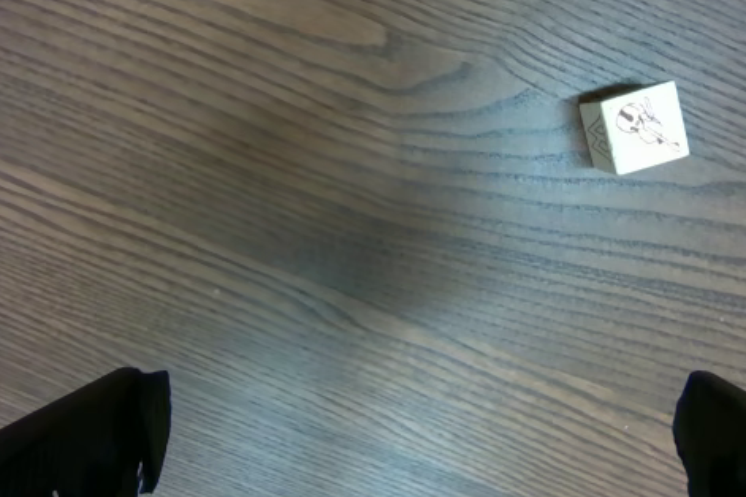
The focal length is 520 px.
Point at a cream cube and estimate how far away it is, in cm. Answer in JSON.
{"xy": [634, 127], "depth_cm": 20.3}
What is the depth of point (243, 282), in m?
0.251
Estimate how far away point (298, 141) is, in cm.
23.8
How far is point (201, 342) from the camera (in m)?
0.258
